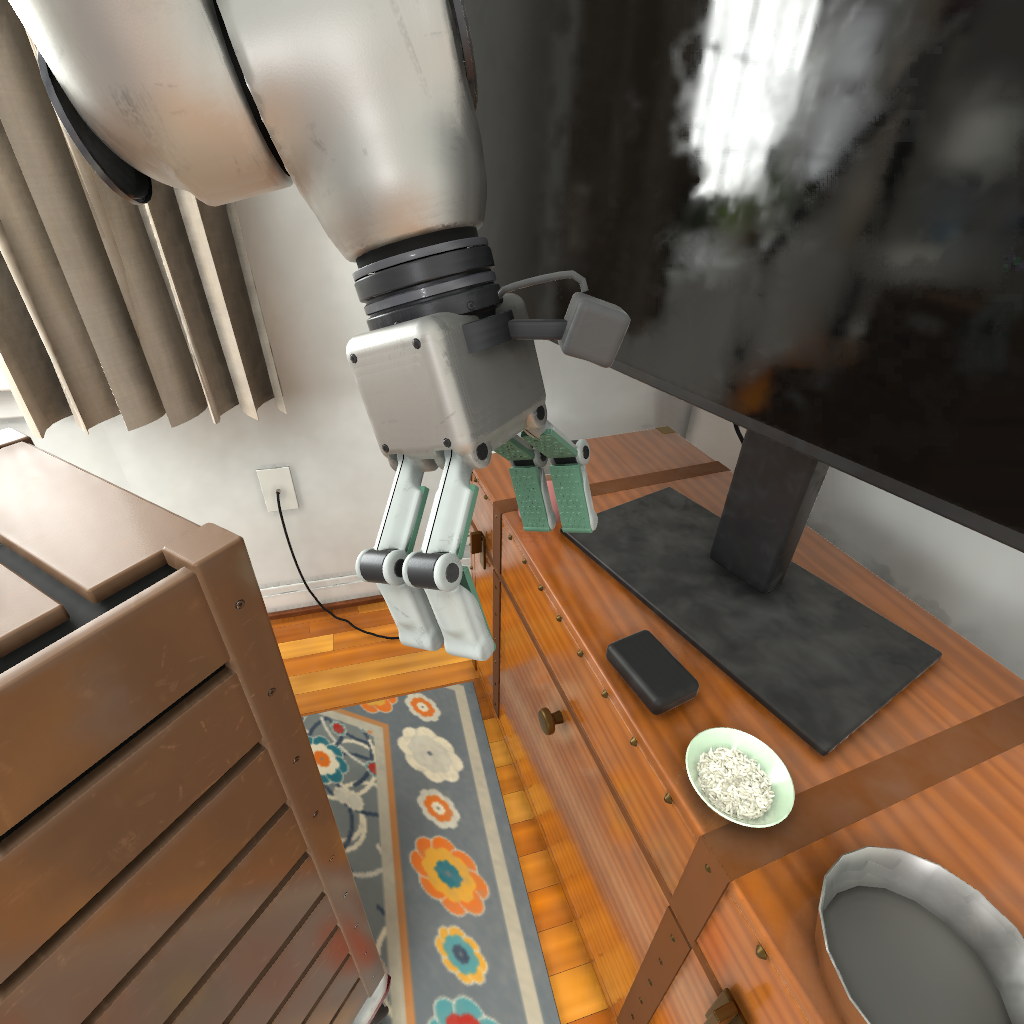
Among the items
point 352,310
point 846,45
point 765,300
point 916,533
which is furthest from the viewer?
point 352,310

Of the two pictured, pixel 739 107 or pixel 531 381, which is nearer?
pixel 531 381

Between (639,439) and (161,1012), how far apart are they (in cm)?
98.3

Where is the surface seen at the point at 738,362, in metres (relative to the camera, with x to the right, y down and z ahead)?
(0.233, -0.154, 0.547)

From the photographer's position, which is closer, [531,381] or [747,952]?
[531,381]

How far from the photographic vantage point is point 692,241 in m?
0.552

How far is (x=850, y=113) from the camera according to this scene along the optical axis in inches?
15.96

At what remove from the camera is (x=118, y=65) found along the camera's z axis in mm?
172

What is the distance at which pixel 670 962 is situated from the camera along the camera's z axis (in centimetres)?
54.0

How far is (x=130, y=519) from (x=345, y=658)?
108.1 centimetres

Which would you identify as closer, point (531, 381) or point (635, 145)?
point (531, 381)

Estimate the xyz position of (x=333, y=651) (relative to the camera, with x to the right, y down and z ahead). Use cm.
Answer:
(-44.5, 34.8, 132.3)

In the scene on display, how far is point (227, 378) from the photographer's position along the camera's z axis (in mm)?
978

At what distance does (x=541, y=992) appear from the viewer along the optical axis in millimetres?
790

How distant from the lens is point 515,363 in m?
0.255

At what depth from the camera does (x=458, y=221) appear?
21.5 cm

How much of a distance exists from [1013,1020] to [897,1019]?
7.6 centimetres

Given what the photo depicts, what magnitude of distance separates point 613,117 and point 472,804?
3.615ft

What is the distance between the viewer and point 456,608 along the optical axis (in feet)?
0.749

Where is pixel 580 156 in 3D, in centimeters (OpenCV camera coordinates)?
(8.4, -43.5, 65.0)

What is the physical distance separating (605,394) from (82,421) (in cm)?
105.6

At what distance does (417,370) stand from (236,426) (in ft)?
3.518

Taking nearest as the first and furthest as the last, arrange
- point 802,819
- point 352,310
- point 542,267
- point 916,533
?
point 802,819
point 542,267
point 916,533
point 352,310
